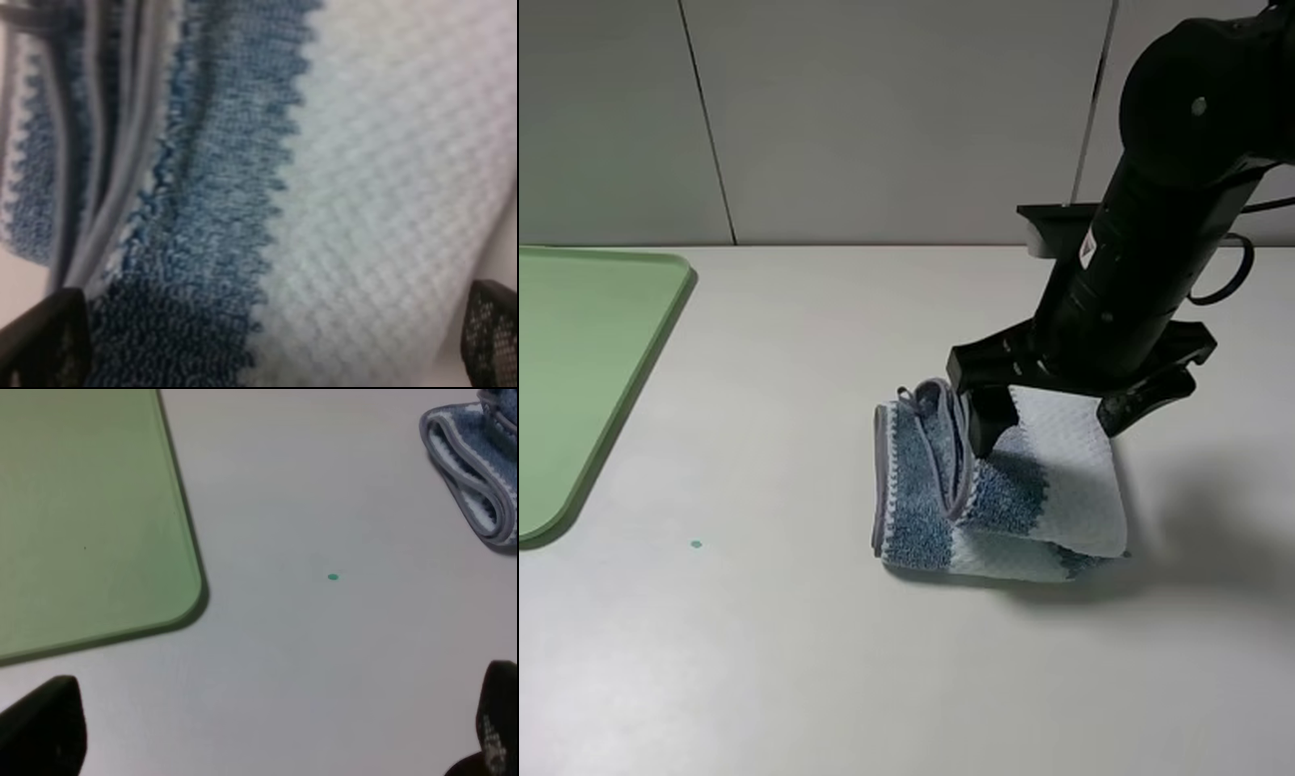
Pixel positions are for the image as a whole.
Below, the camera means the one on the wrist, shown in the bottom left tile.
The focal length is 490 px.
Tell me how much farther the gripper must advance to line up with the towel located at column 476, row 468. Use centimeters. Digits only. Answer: 32.4
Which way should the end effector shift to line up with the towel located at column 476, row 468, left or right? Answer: right
